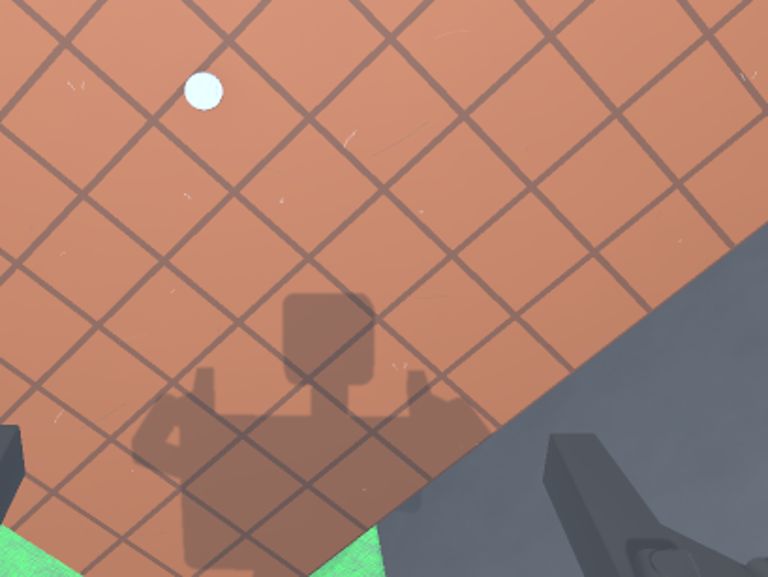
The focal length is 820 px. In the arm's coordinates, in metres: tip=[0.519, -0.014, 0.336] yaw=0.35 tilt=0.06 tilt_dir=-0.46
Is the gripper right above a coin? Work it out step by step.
Coin: at (203, 91)
Spot straight below the gripper: (265, 59)
Offset right in the picture ≈ -0.029 m
Offset up in the picture ≈ -0.016 m
Picture right, in the arm's axes = (cos(yaw), sin(yaw)) = (cos(0.35), sin(0.35)) = (0.939, 0.343)
Picture up, in the arm's axes = (-sin(yaw), cos(yaw)) = (-0.343, 0.939)
Move = offset right × picture right + offset up × picture up = -0.029 × (0.939, 0.343) + (-0.016) × (-0.343, 0.939) = (-0.022, -0.025) m
Goal = tip + move = (0.519, -0.014) + (-0.022, -0.025) = (0.497, -0.039) m
Length of the move = √((-0.022)² + (-0.025)²) = 0.033 m
Lined up (within 0.02 m)? 0.033 ≥ 0.02, so no
